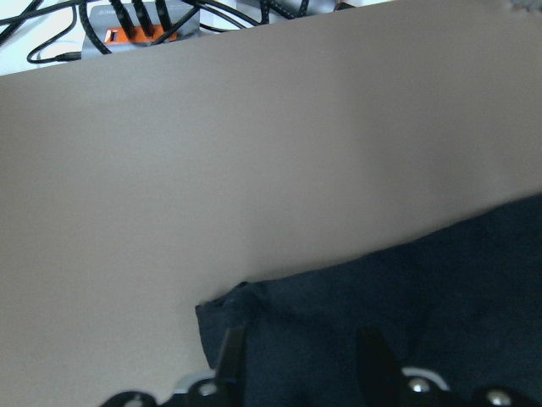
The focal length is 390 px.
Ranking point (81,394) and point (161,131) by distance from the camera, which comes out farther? Point (161,131).
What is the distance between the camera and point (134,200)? ~0.249 metres.
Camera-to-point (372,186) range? ~0.242 metres.
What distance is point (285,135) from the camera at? ~0.255 metres.
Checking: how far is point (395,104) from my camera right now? ~0.256 metres.
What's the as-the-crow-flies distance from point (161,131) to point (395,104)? ~0.155 metres.
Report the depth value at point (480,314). ~0.214 metres.
